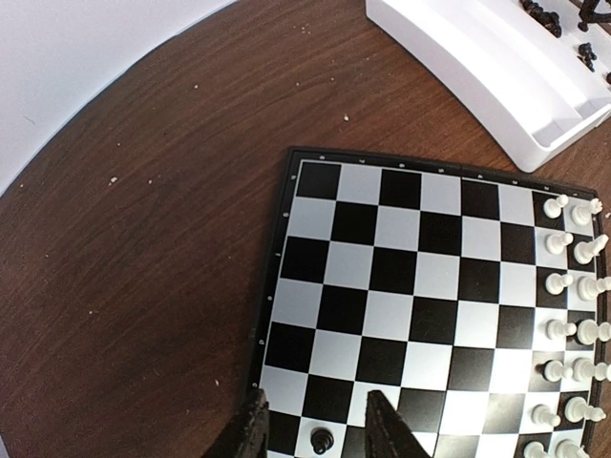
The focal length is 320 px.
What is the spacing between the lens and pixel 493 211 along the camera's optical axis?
22.0cm

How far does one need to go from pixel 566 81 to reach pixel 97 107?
0.59m

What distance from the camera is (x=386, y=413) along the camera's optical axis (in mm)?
76

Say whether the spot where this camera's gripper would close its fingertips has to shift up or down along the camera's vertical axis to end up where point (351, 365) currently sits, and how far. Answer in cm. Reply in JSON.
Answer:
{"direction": "down", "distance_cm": 3.3}

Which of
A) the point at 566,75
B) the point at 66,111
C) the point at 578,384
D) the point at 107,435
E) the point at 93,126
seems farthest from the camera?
the point at 66,111

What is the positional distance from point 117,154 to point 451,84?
362mm

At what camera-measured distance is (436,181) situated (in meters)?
0.23

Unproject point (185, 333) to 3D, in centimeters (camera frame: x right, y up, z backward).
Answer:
(-10.5, -7.8, -24.1)

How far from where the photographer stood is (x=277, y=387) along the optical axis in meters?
0.20

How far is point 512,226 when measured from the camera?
214 millimetres

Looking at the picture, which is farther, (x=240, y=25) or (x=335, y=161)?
(x=240, y=25)

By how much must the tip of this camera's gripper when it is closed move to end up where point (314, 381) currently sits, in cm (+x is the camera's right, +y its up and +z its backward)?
(-0.1, -4.4, -11.0)

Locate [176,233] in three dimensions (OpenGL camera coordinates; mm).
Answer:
(-123, 4, -269)

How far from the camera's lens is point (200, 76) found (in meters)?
0.33

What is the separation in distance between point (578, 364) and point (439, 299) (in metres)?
0.13

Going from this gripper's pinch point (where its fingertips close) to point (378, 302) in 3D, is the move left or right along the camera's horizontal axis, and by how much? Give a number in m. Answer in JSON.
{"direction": "right", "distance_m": 0.043}

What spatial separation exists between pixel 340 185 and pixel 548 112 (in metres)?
0.24

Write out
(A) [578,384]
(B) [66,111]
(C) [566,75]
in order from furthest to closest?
(B) [66,111], (C) [566,75], (A) [578,384]

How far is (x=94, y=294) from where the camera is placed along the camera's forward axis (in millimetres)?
264

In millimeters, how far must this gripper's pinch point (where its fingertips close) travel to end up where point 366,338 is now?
120

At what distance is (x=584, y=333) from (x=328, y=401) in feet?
0.65

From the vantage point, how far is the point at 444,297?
207 mm

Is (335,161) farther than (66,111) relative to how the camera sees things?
No

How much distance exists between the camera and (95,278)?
269 millimetres

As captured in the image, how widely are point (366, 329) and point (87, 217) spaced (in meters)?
0.31

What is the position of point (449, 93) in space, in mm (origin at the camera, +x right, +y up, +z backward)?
(133, 142, -275)

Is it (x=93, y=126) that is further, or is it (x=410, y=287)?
(x=93, y=126)
